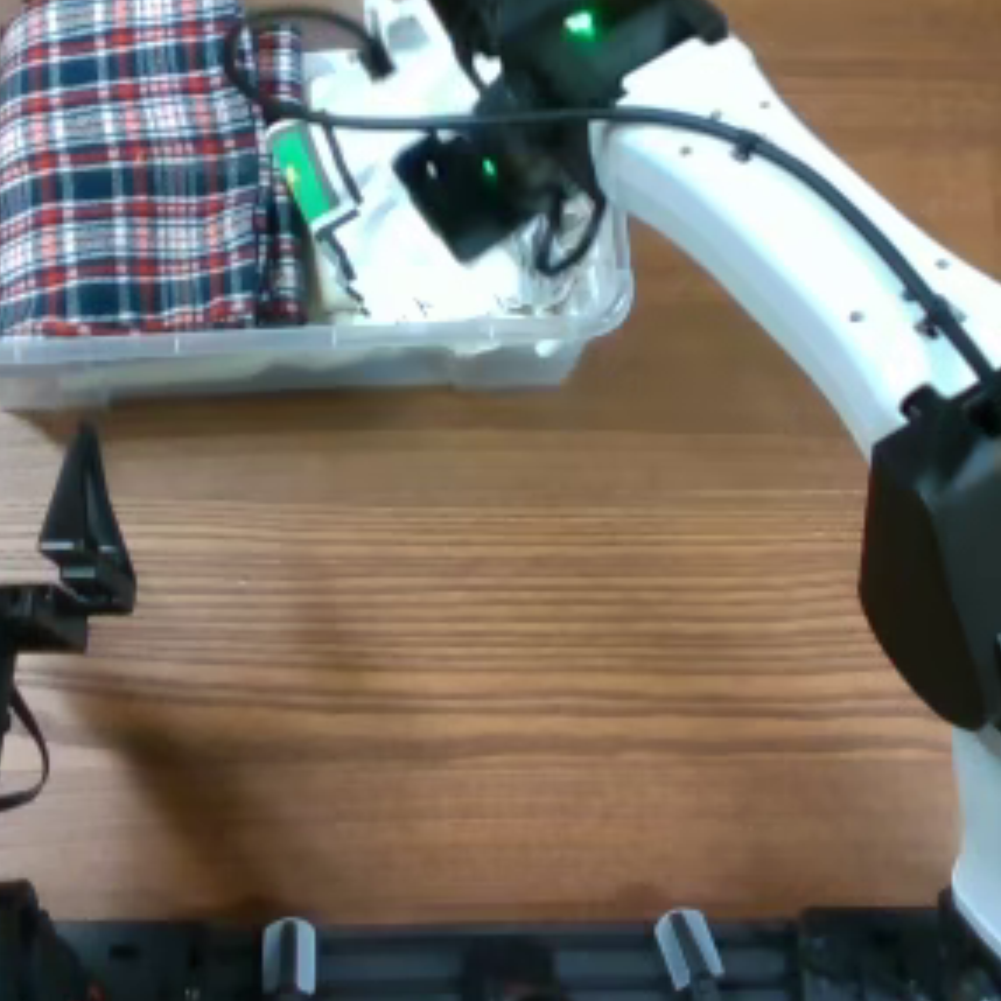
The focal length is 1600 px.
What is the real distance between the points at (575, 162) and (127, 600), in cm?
28.9
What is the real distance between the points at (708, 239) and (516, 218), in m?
0.212
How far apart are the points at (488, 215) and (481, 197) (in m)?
0.009
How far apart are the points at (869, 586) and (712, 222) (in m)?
0.137
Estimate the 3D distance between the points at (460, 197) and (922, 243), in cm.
29.2
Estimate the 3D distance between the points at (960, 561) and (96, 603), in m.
0.406
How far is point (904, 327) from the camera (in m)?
0.503
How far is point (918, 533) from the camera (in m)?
0.482
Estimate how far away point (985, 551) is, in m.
0.483
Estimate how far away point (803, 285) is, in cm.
52.5
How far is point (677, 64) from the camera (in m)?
0.579
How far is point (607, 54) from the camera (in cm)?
58.7
